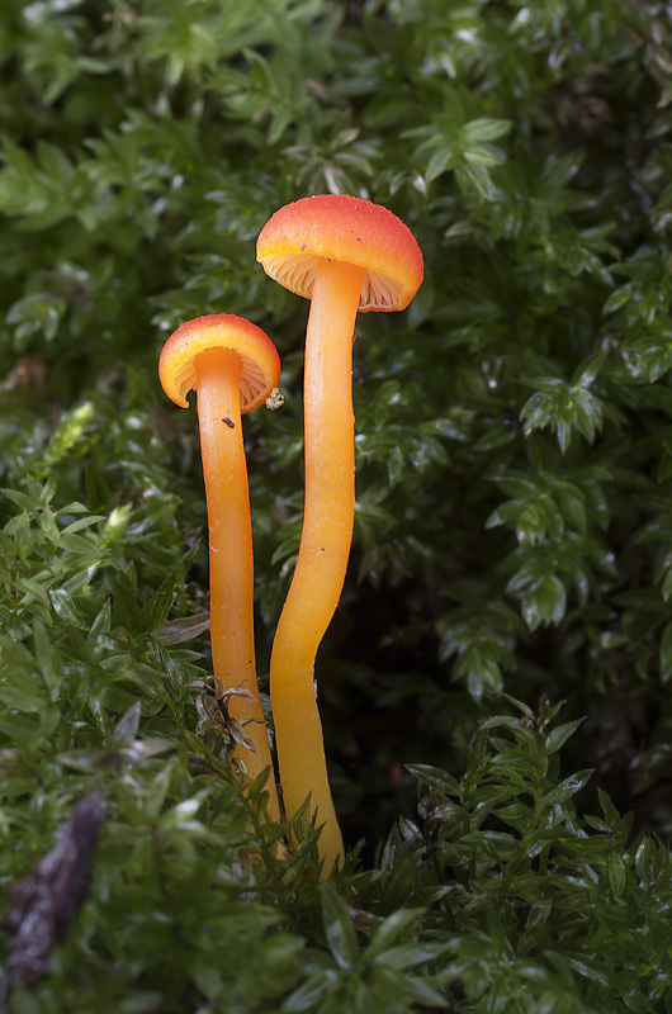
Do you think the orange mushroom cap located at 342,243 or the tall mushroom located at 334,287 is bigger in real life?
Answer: The tall mushroom wins.
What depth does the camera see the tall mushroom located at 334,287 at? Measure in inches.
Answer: 3.6 inches or so.
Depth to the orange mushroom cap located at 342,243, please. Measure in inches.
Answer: About 3.3 inches.
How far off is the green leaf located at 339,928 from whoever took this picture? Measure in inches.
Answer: Approximately 2.9 inches.
